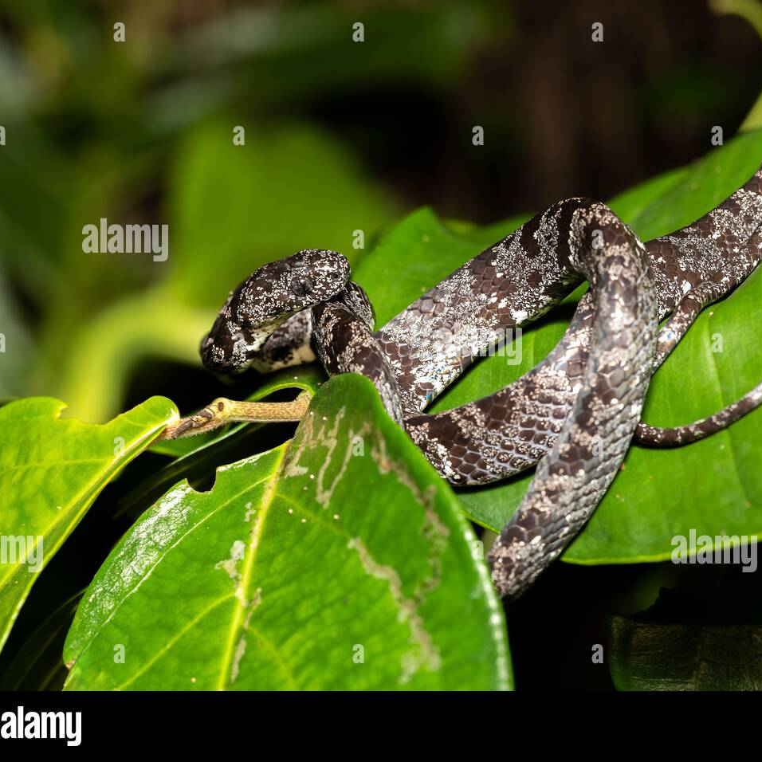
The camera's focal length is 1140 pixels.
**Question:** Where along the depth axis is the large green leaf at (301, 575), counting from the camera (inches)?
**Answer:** 5.6 inches

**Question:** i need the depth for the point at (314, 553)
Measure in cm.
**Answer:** 14.2 centimeters

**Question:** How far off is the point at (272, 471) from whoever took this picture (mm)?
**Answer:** 154 millimeters

